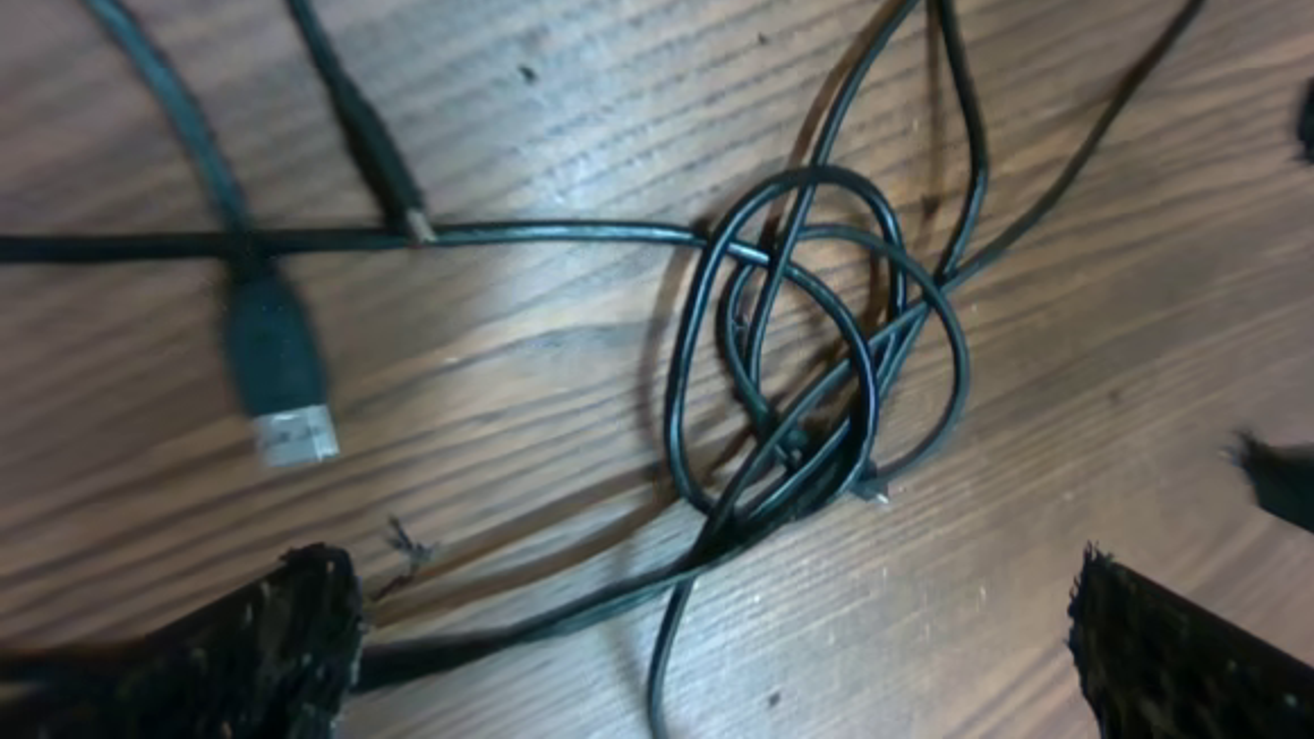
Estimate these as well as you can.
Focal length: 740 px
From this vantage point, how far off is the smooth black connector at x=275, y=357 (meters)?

0.149 meters.

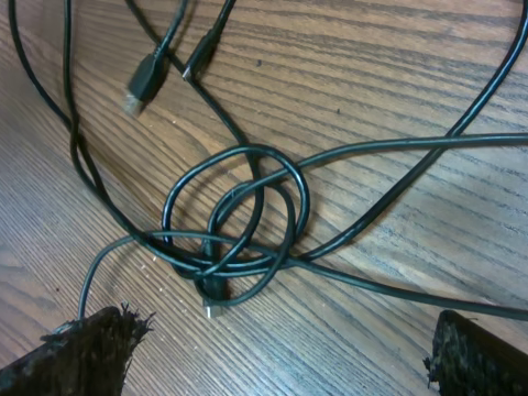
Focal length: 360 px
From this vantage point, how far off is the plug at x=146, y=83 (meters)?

0.230 meters.

